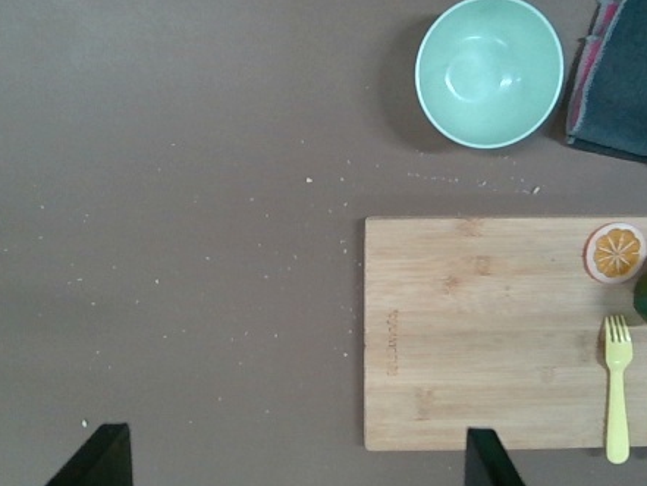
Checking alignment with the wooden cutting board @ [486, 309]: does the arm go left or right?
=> I'm going with right.
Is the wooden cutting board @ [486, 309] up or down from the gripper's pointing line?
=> You'd move down.
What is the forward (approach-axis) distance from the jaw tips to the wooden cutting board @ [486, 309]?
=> Around 37.0 cm to go.
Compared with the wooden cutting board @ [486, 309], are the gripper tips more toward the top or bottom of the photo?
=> The gripper tips are closer to the bottom edge than the wooden cutting board @ [486, 309].
